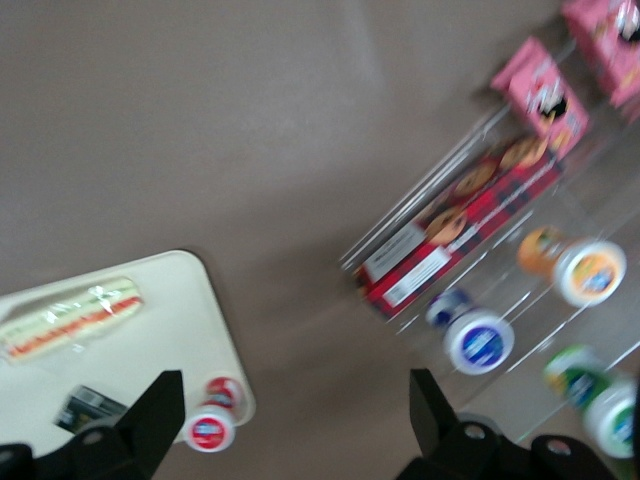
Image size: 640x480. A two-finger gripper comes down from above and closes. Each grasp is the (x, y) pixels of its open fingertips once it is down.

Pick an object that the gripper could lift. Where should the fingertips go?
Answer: [[436, 356], [500, 305]]

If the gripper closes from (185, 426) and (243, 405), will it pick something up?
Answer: Yes

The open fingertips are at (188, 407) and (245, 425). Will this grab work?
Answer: Yes

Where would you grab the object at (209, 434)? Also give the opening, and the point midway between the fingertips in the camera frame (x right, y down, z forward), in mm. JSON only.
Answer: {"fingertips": [[189, 409], [244, 425]], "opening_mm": 72, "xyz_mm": [-136, 225, 487]}

